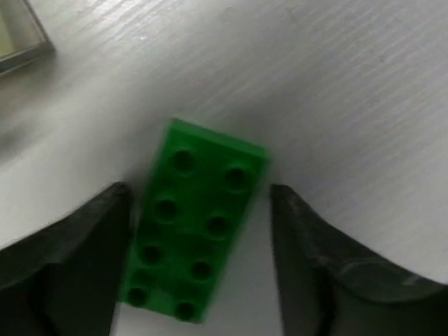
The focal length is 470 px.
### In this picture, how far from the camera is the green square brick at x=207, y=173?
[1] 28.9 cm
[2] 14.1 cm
[2]

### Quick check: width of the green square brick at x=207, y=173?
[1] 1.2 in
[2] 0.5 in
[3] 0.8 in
[1]

